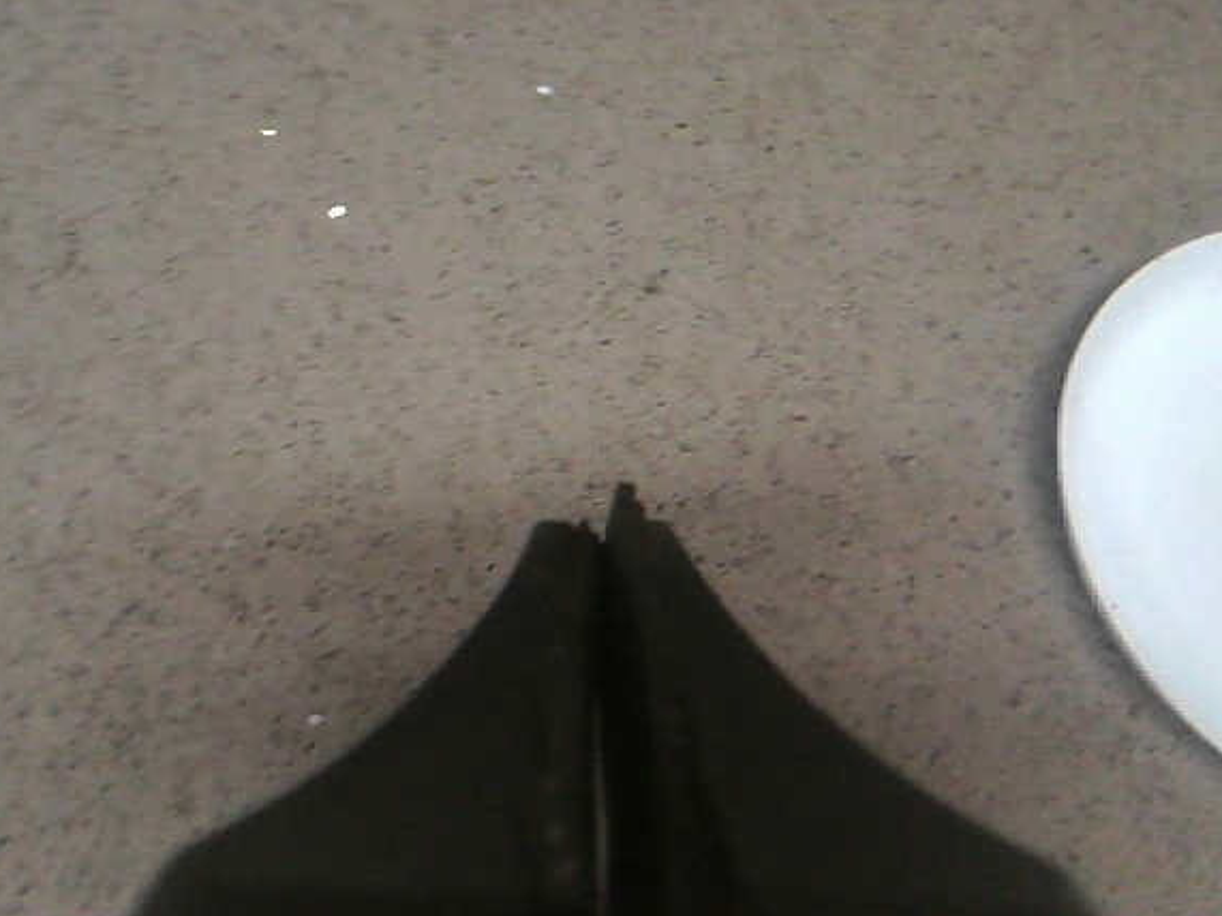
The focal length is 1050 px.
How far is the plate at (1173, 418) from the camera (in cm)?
31.7
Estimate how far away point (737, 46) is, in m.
0.38
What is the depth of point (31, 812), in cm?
26.5
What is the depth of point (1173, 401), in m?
0.33
